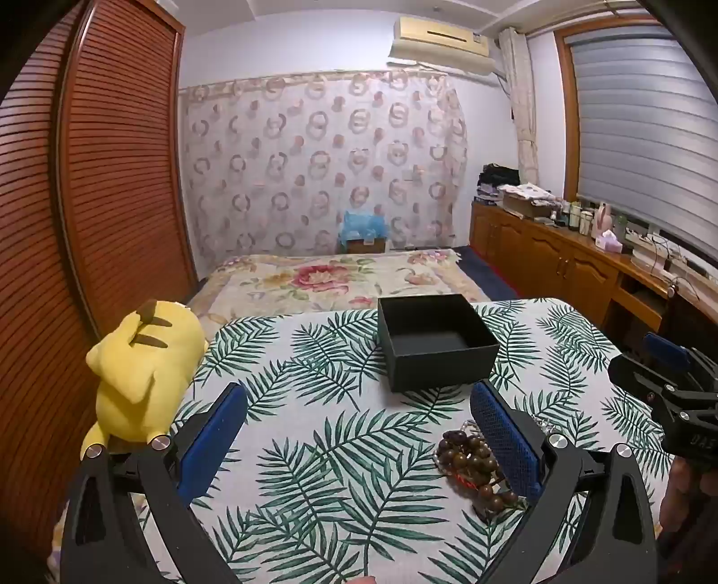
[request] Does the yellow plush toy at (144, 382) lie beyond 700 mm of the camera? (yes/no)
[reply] no
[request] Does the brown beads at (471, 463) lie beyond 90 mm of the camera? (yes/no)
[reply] yes
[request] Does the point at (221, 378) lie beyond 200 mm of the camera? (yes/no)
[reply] yes
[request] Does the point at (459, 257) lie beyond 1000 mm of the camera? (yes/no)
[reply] yes
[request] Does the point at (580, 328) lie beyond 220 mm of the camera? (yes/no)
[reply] yes
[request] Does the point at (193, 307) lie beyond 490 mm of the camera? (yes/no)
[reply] yes
